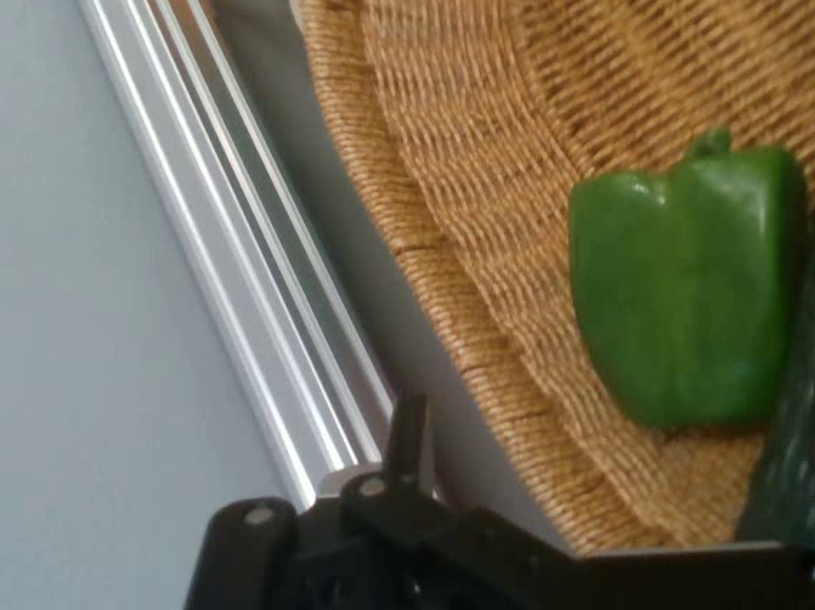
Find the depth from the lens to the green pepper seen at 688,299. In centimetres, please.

about 22.8 cm

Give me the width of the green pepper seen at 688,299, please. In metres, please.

about 0.059 m

